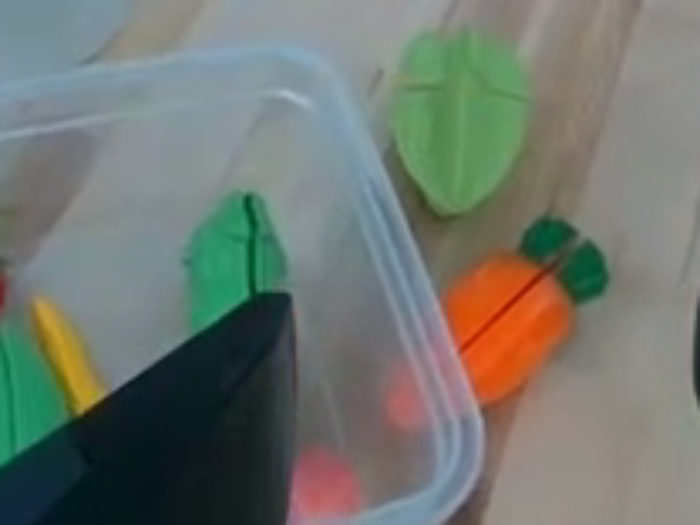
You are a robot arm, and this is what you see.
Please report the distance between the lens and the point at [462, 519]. 0.350 m
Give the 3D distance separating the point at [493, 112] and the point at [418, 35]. 0.079 m
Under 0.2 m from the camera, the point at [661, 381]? no
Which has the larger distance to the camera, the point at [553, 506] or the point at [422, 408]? the point at [553, 506]
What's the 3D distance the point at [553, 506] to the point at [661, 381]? 0.062 m
